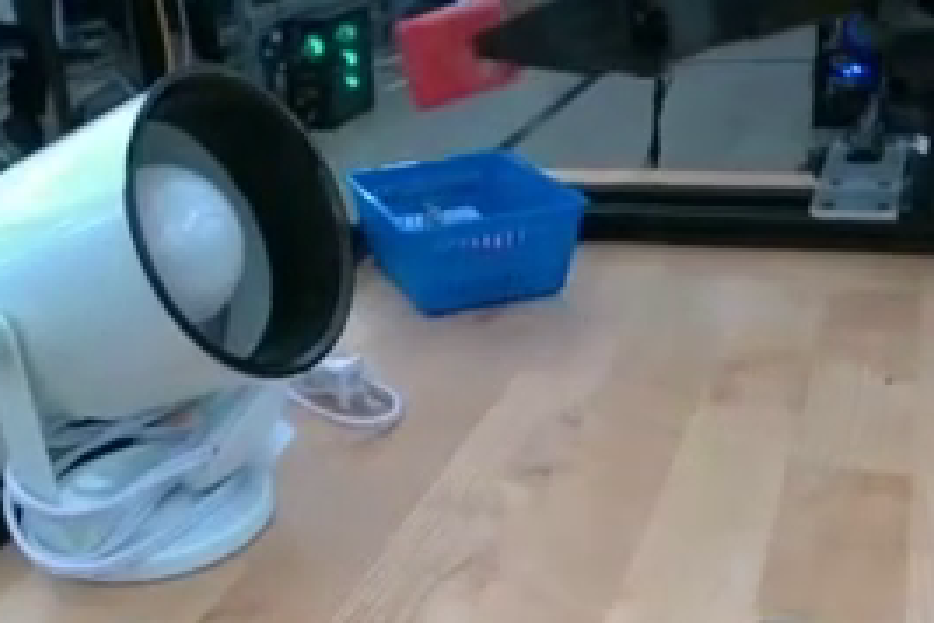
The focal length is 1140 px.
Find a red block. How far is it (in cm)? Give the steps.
Location: (446, 68)
Endpoints: (446, 7), (471, 94)
Size in pixels = √((471 - 446)² + (94 - 7)²) = 91 px
True size ≈ 4.4 cm
Distance = focal length · true size / size in pixels = 1140 · 4.4 / 91 = 55.1 cm
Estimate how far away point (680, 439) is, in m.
0.506
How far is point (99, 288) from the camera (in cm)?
36.4
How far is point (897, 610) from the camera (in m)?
0.384
